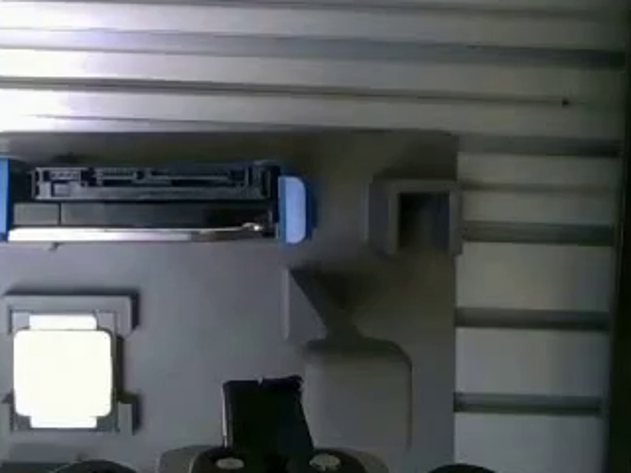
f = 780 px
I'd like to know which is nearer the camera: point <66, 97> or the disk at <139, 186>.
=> the disk at <139, 186>
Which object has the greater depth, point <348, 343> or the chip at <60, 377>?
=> the chip at <60, 377>
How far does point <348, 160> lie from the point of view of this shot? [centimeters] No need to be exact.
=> 35 cm
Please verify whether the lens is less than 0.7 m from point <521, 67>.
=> yep
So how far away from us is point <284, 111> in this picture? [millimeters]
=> 346 mm
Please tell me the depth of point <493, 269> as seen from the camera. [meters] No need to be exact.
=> 0.37 m
